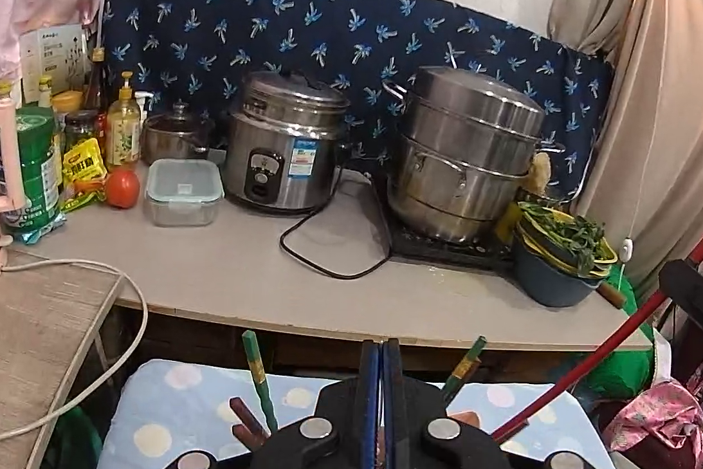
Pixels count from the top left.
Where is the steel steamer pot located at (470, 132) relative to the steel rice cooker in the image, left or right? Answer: right
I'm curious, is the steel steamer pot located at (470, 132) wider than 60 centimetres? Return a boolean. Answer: false
